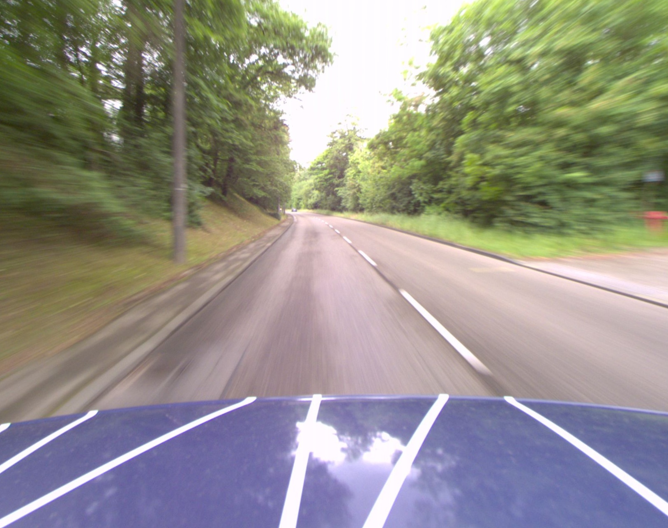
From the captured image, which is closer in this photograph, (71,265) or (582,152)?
(71,265)

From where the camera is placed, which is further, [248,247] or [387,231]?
[387,231]

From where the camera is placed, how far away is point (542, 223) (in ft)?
38.2

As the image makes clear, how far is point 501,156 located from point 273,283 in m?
8.69

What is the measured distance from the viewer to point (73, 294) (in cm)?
570

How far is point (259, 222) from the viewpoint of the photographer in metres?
26.6

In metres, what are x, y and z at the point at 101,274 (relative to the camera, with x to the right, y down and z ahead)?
(-4.31, 0.17, 6.83)

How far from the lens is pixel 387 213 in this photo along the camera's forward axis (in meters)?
28.1

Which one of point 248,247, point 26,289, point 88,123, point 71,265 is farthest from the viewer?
point 248,247

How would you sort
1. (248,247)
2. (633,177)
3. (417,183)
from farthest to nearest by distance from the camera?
(417,183) > (248,247) > (633,177)

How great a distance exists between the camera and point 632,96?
1005 centimetres

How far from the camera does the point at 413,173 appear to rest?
78.9ft

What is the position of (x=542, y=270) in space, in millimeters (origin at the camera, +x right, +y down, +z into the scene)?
(4800, 99, 8994)

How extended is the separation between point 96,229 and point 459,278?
27.1 feet

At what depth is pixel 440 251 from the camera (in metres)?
13.4

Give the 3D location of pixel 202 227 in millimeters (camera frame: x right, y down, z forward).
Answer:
(-5306, -1483, 14728)

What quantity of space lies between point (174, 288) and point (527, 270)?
8.02 metres

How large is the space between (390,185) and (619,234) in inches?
731

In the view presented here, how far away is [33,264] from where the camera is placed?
6021mm

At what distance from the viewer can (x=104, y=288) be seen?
6304mm

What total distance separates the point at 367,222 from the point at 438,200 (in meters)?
10.8

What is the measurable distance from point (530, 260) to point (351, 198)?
3960 centimetres
